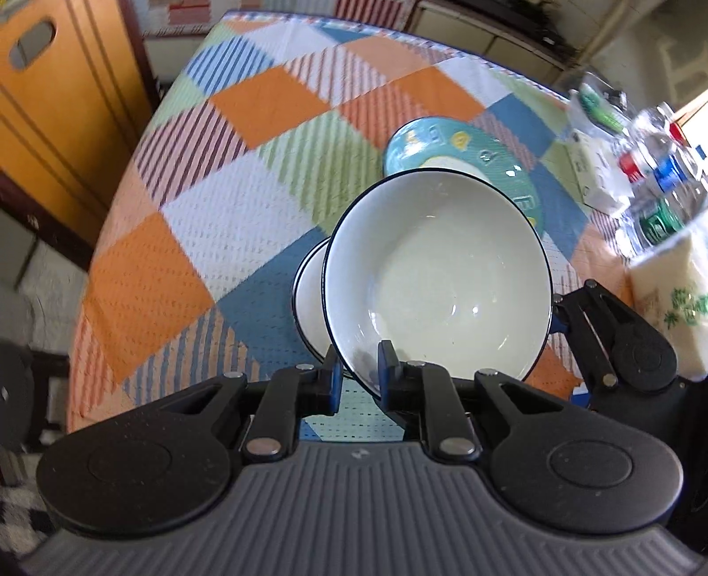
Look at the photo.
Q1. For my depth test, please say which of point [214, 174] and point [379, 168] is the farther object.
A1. Point [379, 168].

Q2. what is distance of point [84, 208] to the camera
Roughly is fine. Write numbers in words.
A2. Forty-one centimetres.

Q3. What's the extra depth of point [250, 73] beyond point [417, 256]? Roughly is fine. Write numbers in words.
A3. Twenty-two centimetres.

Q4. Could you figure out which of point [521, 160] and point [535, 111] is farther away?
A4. Point [535, 111].

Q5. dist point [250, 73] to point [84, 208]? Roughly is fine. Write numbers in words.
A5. Thirty-six centimetres.

